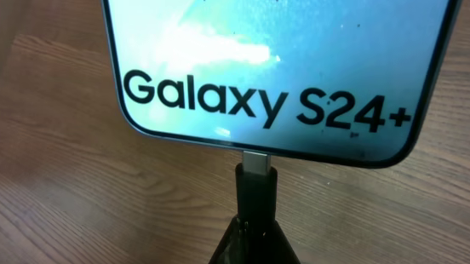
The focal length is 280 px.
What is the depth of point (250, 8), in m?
0.057
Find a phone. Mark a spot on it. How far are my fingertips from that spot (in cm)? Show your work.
Where the fingertips would meet: at (261, 233), depth: about 9.5 cm
Phone: at (278, 67), depth: about 6.0 cm
Forward = object depth - fingertip depth = 6.0 - 9.5 = -3.5 cm
Right of the fingertips: about 0.4 cm
Down from the fingertips: about -4.9 cm
Straight-line distance = sqrt(forward^2 + right^2 + down^2) = sqrt((-3.5)^2 + 0.4^2 + (-4.9)^2) = 6.0 cm
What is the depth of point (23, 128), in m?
0.544
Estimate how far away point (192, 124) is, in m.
0.070
